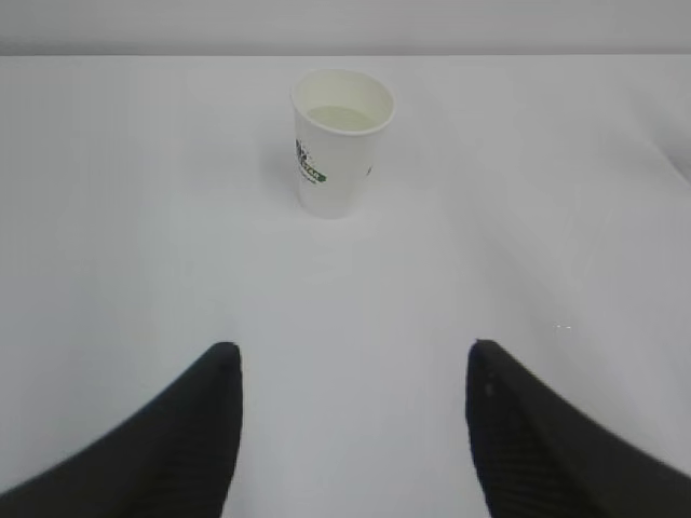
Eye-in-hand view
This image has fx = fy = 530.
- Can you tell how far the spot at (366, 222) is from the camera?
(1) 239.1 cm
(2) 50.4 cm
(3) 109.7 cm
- (2)
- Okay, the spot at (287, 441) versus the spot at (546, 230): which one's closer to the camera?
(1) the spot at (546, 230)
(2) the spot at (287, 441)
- (2)
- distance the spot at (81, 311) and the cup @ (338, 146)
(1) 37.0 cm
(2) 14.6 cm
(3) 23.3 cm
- (3)
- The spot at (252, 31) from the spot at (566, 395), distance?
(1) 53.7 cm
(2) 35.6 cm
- (1)
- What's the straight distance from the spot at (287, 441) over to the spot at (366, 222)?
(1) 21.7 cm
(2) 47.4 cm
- (1)
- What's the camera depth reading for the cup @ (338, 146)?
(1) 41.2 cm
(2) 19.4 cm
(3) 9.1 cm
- (1)
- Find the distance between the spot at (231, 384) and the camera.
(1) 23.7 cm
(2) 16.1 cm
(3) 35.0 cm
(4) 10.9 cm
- (4)
